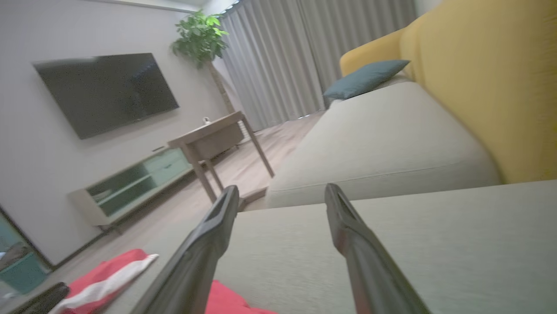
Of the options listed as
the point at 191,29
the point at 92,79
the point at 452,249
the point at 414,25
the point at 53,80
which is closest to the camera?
the point at 452,249

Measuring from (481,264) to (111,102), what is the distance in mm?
2932

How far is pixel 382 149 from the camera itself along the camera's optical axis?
538mm

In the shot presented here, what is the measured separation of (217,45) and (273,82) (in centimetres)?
110.7

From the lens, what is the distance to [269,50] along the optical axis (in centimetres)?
358.4

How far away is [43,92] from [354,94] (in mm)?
2667

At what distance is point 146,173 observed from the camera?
7.091 ft

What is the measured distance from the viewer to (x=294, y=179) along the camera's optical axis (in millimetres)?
619

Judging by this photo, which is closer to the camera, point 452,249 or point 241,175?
point 452,249

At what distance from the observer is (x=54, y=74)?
6.044ft

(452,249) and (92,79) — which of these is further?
(92,79)

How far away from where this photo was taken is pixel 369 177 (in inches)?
19.62

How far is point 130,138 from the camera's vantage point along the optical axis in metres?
2.39

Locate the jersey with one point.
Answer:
[226,300]

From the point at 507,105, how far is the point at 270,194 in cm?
54.8

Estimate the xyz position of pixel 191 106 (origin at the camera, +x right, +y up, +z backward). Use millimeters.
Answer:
(-1295, 1013, -3167)

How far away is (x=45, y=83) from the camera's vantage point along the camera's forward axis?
1780mm

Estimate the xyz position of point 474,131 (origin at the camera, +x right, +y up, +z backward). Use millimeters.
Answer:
(493, 107, -525)
